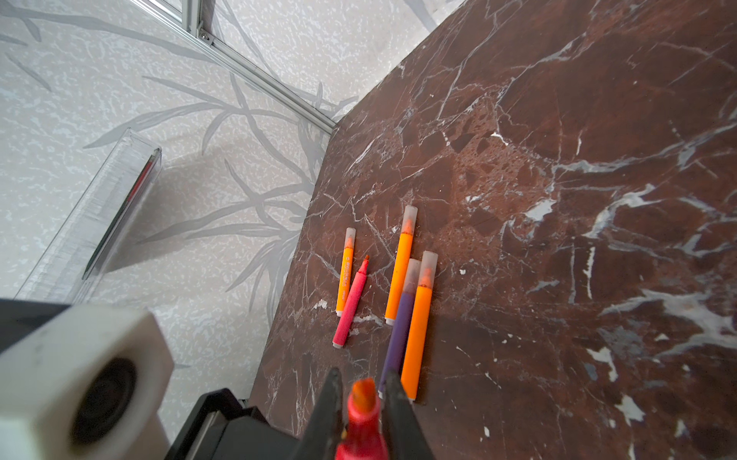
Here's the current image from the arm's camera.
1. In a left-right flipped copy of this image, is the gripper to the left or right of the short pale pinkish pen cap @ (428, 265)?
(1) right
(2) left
(1) right
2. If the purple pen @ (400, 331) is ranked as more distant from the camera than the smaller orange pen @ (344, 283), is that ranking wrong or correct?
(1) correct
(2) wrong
(2) wrong
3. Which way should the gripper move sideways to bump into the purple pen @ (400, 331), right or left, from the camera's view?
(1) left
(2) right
(2) right
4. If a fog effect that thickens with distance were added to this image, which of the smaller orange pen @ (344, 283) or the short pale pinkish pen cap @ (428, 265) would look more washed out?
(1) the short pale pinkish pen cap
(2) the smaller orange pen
(2) the smaller orange pen
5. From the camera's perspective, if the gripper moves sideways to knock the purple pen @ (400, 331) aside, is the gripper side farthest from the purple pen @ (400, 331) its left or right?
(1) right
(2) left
(2) left
